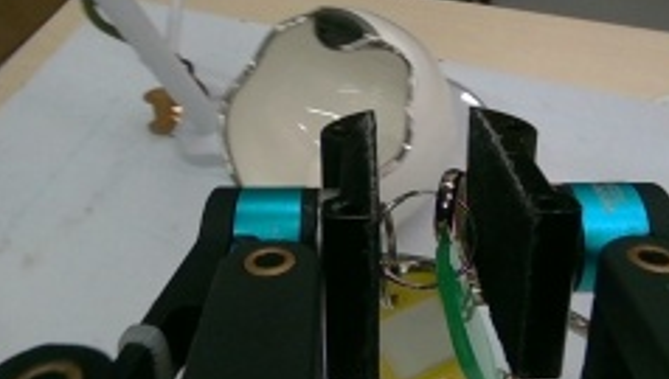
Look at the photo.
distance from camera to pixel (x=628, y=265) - 7 centimeters
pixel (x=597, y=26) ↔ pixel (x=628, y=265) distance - 43 centimeters
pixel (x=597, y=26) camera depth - 44 centimeters
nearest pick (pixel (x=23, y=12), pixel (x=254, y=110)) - pixel (x=254, y=110)
